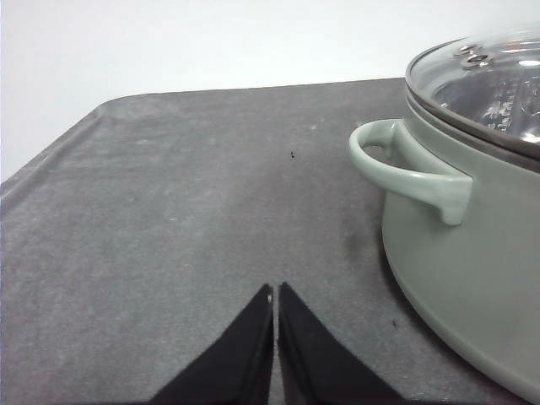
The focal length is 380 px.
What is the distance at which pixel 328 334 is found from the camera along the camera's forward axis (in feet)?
0.31

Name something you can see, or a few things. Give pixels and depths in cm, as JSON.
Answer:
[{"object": "tabletop", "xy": [170, 212], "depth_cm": 39.0}]

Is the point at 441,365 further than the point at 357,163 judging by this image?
Yes

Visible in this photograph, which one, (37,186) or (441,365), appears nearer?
(441,365)

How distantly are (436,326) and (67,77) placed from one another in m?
0.76

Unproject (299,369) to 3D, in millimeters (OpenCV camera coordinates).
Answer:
(4, 34, 79)

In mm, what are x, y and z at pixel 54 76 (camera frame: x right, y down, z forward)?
(-424, -235, 721)

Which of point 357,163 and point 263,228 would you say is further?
point 263,228

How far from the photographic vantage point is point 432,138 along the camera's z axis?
0.599 feet

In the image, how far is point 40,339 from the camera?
26.8cm

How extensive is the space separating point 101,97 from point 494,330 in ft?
2.49

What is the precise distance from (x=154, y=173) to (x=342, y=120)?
0.28 metres

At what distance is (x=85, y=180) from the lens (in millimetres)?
459

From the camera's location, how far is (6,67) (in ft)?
2.34

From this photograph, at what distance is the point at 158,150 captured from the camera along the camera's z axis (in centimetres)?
52.0

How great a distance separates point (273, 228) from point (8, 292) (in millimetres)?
223

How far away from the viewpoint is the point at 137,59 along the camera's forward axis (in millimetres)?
701

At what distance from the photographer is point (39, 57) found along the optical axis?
2.309ft
